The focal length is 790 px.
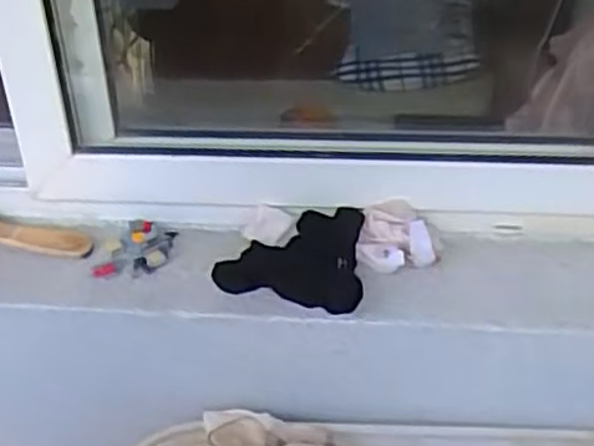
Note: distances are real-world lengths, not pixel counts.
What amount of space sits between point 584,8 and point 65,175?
0.823m

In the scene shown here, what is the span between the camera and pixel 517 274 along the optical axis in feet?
2.763

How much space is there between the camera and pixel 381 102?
2063mm

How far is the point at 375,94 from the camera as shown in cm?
205.5

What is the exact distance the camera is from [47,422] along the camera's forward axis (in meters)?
0.941

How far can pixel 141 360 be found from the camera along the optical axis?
2.829 feet

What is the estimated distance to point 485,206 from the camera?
0.853m

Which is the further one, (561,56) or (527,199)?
(561,56)

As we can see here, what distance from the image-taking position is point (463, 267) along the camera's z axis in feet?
2.809

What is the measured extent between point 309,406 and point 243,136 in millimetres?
307

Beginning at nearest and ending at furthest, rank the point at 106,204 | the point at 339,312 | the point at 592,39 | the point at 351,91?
the point at 339,312 → the point at 106,204 → the point at 592,39 → the point at 351,91

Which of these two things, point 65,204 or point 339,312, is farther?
point 65,204

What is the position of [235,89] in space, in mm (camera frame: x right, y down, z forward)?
(-168, -369, 2163)

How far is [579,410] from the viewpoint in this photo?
2.689 ft

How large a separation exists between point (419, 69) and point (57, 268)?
1.372m

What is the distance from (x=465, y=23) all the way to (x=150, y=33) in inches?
48.17

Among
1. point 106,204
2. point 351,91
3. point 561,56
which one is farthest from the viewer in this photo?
point 351,91

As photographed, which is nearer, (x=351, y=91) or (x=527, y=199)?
(x=527, y=199)

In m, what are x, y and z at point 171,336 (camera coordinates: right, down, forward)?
(-0.133, 0.121, 0.830)

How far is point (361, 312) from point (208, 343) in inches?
6.55

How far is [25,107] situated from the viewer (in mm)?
839

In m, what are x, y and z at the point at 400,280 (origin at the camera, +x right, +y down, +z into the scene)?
(0.109, 0.061, 0.835)

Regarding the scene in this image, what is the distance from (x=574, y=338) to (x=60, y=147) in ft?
1.876
